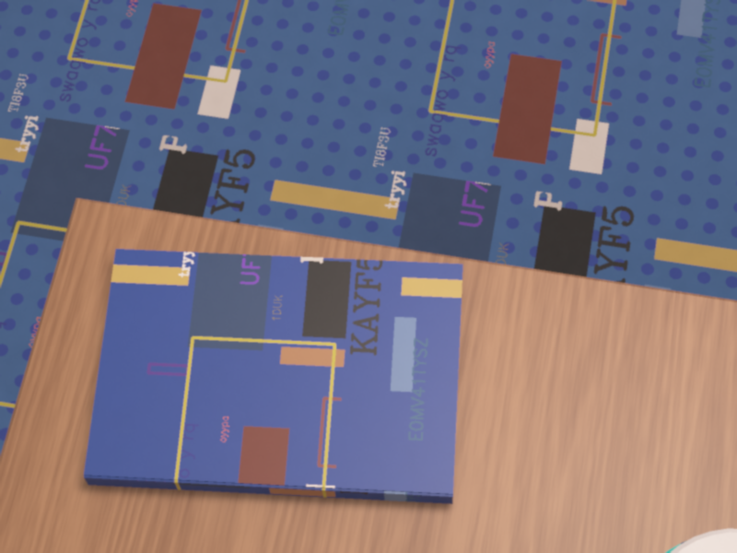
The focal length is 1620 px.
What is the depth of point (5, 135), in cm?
159.0
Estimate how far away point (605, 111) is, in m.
1.58
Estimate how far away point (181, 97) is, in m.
1.60
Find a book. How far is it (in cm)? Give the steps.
Pixel: (278, 376)
Edge pixels: (99, 367), (457, 383)
Size in the image = sqrt((457 - 99)**2 + (383 - 367)**2) = 358 px
Physical size ~ 16.9 cm
Depth = focal length * physical size / size in the image = 1620 * 16.9 / 358 = 76.5 cm
